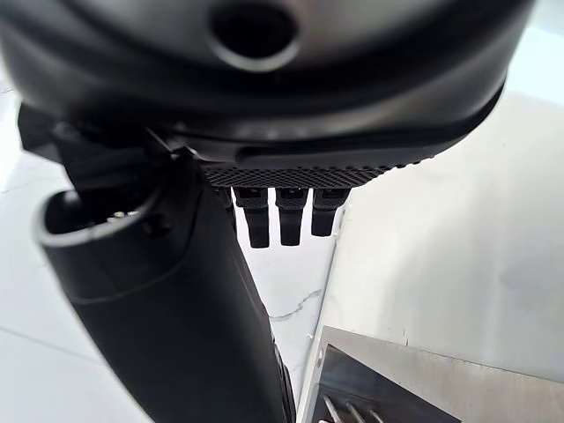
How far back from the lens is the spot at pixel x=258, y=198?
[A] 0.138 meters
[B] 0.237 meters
[A]

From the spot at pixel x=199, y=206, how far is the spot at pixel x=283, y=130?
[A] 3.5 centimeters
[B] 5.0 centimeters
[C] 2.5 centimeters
[C]

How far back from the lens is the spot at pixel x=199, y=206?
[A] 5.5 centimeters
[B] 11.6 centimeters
[A]

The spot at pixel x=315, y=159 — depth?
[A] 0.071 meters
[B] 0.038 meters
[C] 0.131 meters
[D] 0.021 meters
[A]

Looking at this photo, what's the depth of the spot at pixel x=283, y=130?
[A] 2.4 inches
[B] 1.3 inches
[A]

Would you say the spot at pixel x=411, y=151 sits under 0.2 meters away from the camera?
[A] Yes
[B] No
[A]

